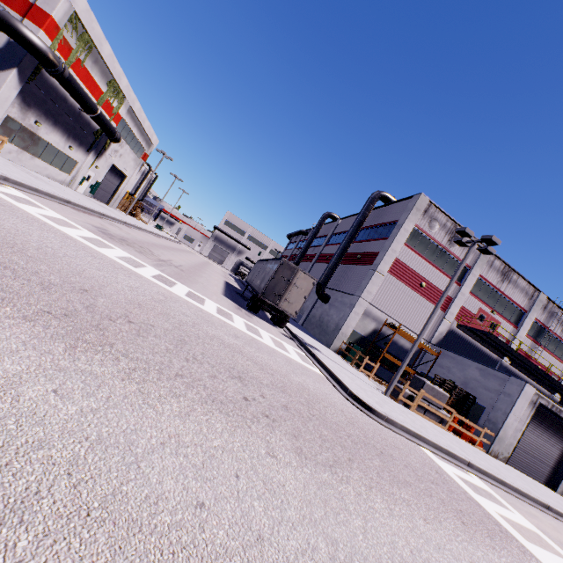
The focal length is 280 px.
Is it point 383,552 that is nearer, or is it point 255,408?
point 383,552

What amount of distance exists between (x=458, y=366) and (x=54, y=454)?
25.0m

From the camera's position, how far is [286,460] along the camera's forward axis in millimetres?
3971

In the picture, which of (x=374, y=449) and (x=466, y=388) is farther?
(x=466, y=388)

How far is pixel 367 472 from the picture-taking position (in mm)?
5148

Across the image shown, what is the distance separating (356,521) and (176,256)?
2499 cm

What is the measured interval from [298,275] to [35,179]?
16561mm

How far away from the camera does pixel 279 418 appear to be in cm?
518

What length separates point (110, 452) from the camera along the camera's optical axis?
246 centimetres

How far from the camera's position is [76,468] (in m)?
2.16

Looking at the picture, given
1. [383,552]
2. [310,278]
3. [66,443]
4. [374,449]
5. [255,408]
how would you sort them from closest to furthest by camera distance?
[66,443], [383,552], [255,408], [374,449], [310,278]

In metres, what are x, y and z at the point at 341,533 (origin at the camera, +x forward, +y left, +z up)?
(3.20, -0.68, -2.86)

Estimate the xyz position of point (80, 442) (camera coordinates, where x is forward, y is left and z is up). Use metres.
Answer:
(2.39, 1.71, -1.36)

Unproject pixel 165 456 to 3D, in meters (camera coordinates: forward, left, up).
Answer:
(2.77, 1.14, -1.73)

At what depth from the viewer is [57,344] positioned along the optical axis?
3.47 m

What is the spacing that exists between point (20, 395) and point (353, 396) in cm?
977

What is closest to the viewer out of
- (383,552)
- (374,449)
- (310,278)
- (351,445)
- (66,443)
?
(66,443)

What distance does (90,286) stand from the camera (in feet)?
19.6

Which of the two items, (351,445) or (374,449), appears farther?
(374,449)

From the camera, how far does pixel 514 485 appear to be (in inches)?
452

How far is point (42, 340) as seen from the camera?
3367 mm

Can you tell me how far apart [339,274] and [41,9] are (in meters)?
28.0

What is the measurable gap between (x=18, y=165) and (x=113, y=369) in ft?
72.2
